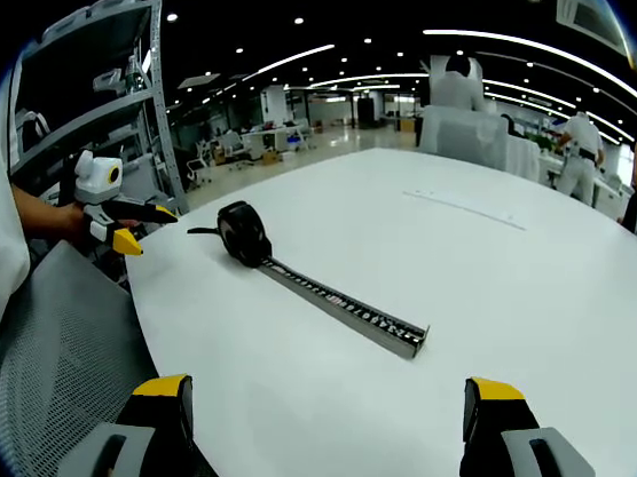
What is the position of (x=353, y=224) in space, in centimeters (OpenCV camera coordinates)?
(5.9, -2.4, 41.1)

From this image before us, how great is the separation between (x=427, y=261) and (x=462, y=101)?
1672mm

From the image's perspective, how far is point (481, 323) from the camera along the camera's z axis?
0.191 metres

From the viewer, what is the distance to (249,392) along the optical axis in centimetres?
16.6

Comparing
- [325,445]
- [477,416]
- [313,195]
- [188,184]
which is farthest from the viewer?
[188,184]

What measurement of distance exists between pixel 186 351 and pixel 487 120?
128.8 centimetres

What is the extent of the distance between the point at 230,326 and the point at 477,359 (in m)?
0.249

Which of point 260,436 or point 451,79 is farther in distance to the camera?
point 451,79

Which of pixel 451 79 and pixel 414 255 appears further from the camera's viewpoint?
pixel 451 79

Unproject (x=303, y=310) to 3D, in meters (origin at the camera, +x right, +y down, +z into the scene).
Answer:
(-0.017, 0.075, 0.246)

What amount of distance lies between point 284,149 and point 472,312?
498.9 cm

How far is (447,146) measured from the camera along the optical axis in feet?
3.307

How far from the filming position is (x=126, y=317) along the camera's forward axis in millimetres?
279

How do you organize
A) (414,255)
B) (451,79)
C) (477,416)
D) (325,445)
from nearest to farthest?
(477,416) → (325,445) → (414,255) → (451,79)

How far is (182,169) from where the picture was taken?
4.106 metres

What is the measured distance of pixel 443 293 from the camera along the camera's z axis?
23.5 cm

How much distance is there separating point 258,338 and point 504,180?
0.773 meters

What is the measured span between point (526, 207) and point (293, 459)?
0.618 meters

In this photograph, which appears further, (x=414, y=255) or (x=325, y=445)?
(x=414, y=255)

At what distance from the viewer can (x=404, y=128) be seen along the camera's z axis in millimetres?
5269

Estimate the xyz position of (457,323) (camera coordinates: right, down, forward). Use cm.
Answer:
(13.6, 8.1, 19.9)

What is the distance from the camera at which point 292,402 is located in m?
0.157

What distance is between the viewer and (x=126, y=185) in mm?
989
